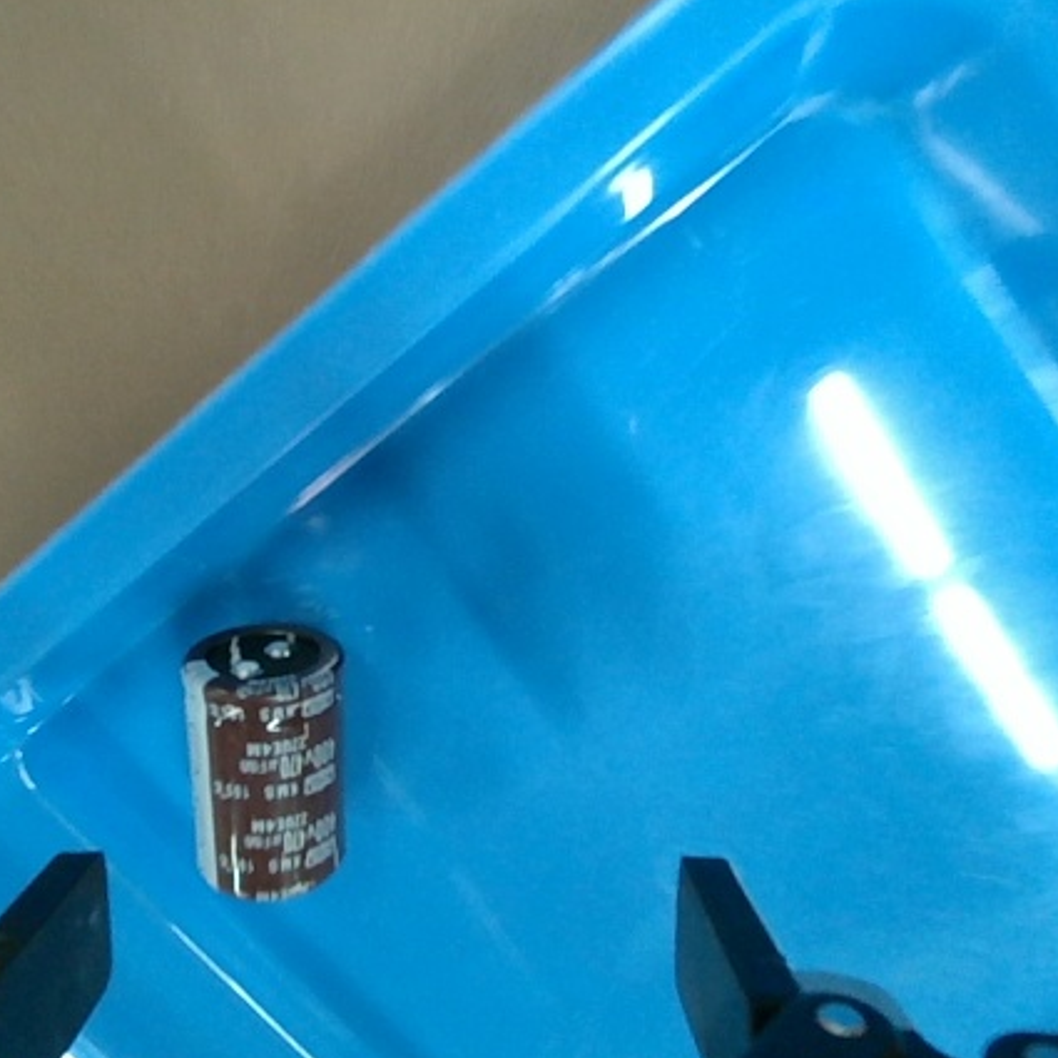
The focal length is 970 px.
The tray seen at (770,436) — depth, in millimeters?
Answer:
About 173 millimeters from the camera.
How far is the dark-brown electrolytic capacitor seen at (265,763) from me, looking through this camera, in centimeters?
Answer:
17.4 centimeters from the camera.
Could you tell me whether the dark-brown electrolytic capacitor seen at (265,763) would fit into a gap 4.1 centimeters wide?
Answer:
yes
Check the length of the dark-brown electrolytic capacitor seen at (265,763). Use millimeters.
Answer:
52 millimeters end to end.
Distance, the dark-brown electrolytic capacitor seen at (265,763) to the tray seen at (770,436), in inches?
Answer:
It's about 4.3 inches.
